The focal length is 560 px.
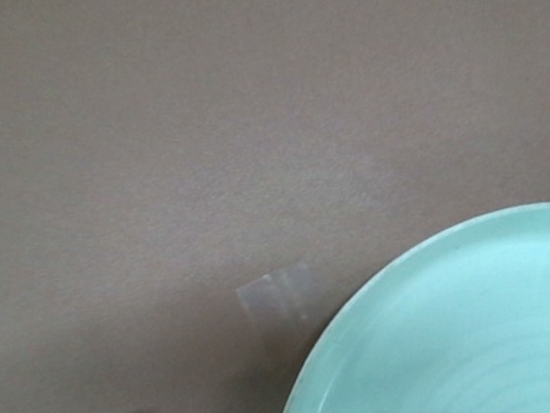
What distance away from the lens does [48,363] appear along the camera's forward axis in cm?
16.8

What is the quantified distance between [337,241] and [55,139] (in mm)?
93

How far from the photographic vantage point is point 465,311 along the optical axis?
0.546 ft

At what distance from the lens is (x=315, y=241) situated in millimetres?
173

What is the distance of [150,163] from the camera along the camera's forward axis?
0.17 m

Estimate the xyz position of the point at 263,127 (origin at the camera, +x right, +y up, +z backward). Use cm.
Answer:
(-0.3, 2.4, -17.7)

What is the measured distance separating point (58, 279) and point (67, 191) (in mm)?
27

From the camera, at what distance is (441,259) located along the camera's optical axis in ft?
0.55

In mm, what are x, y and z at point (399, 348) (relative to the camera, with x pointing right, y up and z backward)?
(37, -43, -165)

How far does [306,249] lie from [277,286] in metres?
0.01

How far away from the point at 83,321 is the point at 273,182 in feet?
0.23

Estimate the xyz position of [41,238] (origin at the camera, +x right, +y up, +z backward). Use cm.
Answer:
(-7.1, -1.0, -17.3)

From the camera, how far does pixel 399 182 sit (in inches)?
6.90

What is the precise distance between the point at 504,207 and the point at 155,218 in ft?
0.36

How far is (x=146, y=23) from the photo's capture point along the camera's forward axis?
181mm

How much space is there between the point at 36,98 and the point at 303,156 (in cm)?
8.5

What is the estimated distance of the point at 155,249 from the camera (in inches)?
6.79

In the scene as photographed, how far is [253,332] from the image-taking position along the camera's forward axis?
0.557ft
